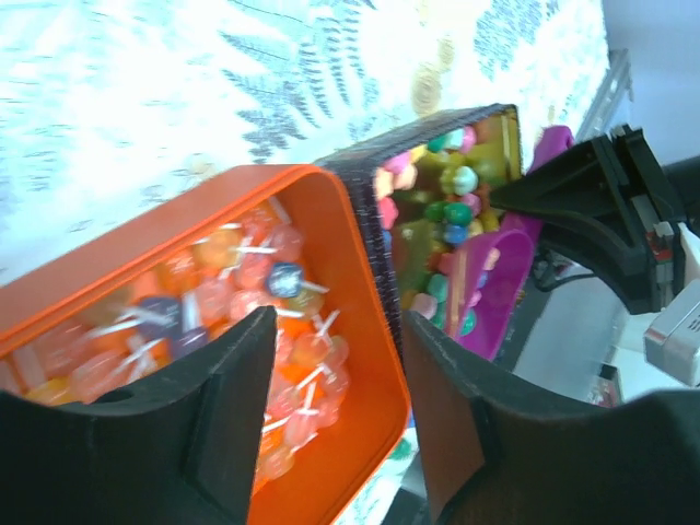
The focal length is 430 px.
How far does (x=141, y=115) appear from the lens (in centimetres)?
19.0

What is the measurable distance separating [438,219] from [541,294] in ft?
0.92

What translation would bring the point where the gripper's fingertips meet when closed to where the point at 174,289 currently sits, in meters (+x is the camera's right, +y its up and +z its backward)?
(-0.079, 0.007, -0.057)

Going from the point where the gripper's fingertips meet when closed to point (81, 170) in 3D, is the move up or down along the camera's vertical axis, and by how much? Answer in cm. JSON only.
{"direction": "up", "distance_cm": 5.8}

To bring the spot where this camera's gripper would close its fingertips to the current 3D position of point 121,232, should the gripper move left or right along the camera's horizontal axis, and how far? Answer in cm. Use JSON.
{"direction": "left", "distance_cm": 9.2}

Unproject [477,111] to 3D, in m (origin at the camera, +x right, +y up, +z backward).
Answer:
(0.094, 0.108, -0.296)

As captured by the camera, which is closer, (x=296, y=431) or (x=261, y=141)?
(x=261, y=141)

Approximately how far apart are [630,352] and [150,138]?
104.8 centimetres

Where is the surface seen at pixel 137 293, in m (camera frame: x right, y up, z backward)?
(-0.093, -0.012, -0.194)

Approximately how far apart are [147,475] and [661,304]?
302 millimetres

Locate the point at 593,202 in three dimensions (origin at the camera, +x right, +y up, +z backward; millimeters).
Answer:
(162, 41, -274)

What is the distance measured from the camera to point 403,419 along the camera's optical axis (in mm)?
272

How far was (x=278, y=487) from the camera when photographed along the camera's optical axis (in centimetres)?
26.8

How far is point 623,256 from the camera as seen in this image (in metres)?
0.24

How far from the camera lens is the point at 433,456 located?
0.10 m

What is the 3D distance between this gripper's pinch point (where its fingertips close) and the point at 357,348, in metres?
0.13

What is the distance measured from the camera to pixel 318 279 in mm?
262

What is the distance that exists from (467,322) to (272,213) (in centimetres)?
15.6

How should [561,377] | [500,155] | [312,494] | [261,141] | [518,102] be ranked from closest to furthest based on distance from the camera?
[261,141] < [312,494] < [500,155] < [518,102] < [561,377]

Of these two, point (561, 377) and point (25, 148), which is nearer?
point (25, 148)

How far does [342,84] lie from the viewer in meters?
0.27

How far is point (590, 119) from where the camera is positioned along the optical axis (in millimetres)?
578

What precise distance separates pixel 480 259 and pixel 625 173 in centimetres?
10.0

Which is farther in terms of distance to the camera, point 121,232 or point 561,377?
point 561,377

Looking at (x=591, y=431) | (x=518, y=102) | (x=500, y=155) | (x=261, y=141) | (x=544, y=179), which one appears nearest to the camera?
(x=591, y=431)

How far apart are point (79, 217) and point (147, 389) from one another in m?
0.13

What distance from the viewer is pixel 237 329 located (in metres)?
0.12
